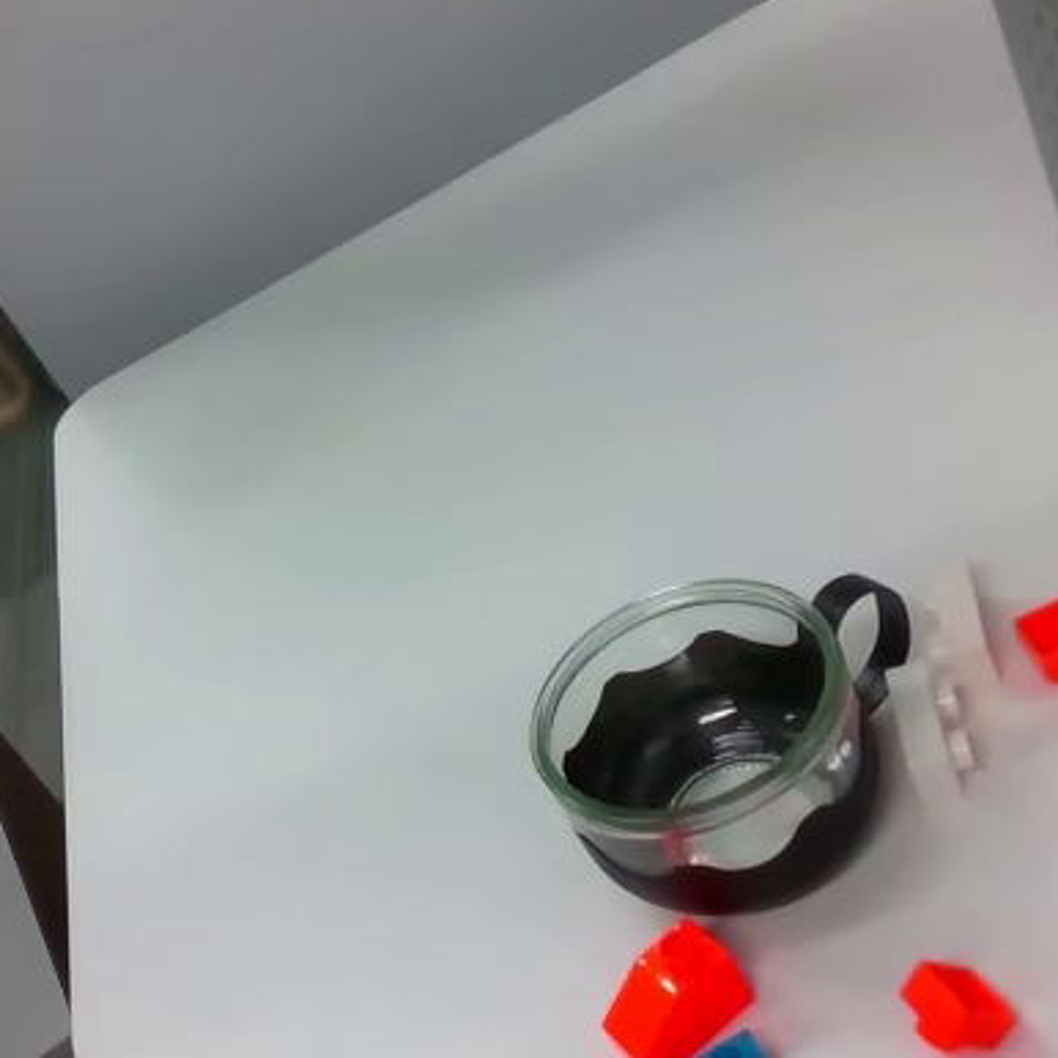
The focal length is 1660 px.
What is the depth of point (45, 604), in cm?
209.2
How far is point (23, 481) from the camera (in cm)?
237.0
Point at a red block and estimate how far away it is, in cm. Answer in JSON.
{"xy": [681, 993], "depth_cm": 36.9}
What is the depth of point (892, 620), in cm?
42.0
